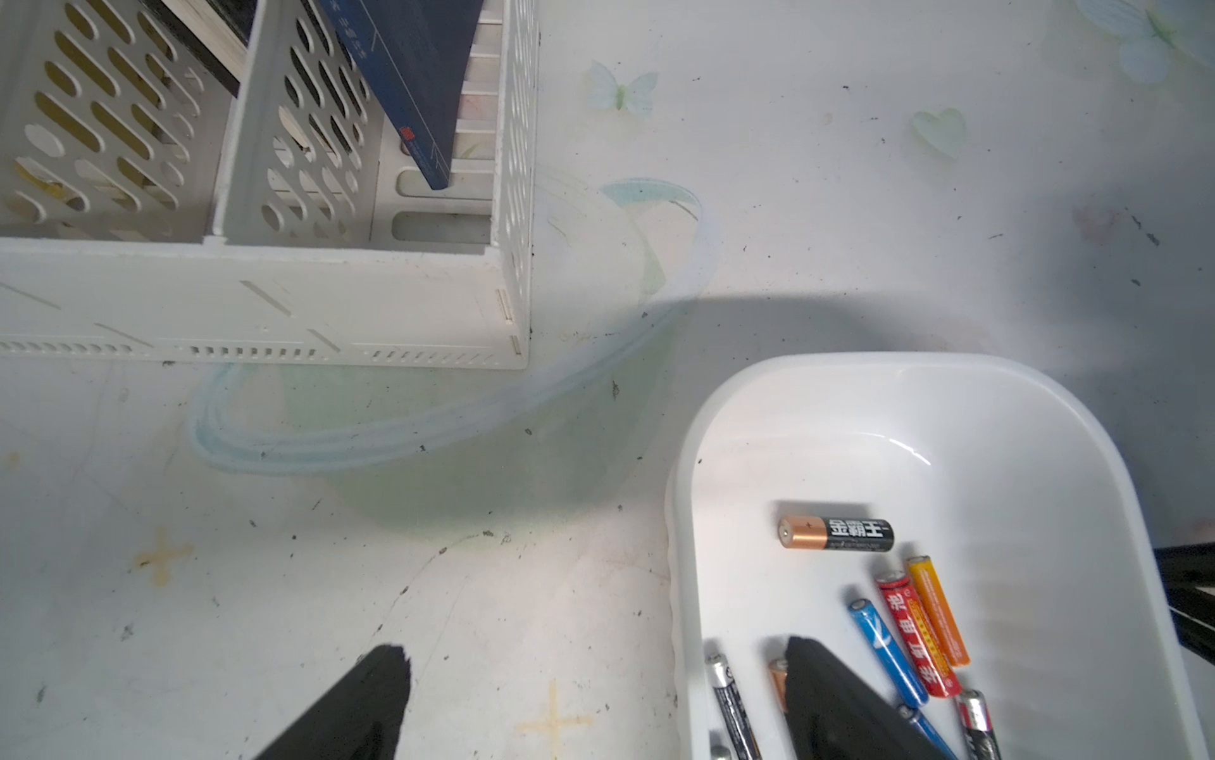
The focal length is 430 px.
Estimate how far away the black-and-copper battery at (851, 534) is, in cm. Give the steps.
Physical size ≈ 5.1 cm
Opposite edges: (777, 531), (893, 536)
Apparent size = √((893 - 777)² + (536 - 531)²) = 116 px
Distance from the camera = focal length · physical size / apparent size = 430 · 5.1 / 116 = 18.9 cm
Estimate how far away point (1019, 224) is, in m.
0.247
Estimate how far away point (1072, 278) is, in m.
0.241
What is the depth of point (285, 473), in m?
0.198
